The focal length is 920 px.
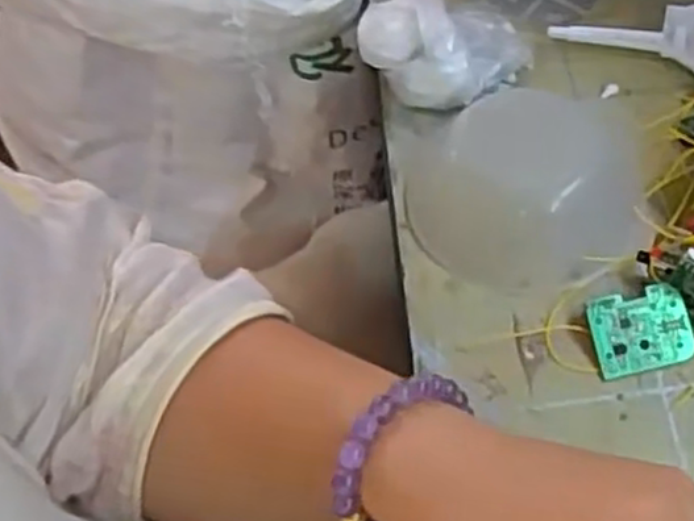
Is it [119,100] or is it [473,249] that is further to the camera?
[119,100]

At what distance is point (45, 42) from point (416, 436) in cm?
40.2

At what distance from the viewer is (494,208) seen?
15.81 inches

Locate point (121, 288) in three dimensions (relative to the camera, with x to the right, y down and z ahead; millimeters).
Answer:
(-84, 10, 375)

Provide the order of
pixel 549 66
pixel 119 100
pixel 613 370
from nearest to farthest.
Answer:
pixel 613 370
pixel 549 66
pixel 119 100

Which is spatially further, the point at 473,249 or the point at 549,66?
the point at 549,66

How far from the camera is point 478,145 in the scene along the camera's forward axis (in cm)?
42.6

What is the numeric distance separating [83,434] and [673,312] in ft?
0.768

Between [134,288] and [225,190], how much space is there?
0.275 meters

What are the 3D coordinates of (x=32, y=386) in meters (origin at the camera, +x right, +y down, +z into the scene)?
(-0.104, 0.042, 0.335)

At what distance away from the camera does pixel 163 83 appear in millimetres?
589

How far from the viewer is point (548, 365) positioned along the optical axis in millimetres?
381

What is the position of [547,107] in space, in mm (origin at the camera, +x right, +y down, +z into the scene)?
(93, -71, 415)

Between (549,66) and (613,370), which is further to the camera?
(549,66)

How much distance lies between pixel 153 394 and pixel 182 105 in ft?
0.957

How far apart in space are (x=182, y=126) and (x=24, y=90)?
0.097 metres

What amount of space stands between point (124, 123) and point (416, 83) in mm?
249

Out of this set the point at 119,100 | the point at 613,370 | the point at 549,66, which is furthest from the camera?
the point at 119,100

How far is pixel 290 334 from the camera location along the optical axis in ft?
1.168

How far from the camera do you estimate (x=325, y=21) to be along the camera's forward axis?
1.585 ft

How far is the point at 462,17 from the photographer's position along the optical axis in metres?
0.452

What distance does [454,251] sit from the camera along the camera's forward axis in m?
0.410

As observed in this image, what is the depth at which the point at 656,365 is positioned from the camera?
37.2 centimetres
